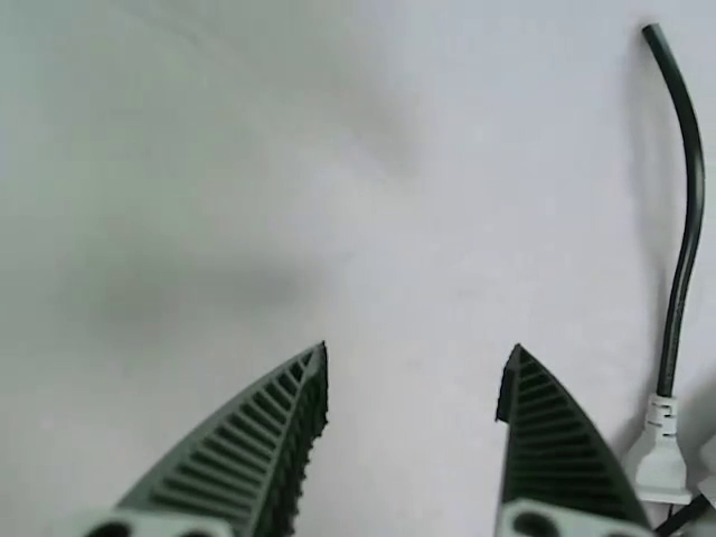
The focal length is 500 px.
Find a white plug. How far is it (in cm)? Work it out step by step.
Position in the image: (655, 467)
Edge pixels: (646, 413), (660, 502)
Apparent size = sqrt((660 - 646)**2 + (502 - 413)**2) = 90 px
Physical size ~ 3.1 cm
Distance from the camera = focal length * physical size / apparent size = 500 * 3.1 / 90 = 17.2 cm
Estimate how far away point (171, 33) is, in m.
0.162
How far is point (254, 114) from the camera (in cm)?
16.6
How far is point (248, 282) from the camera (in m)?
0.178
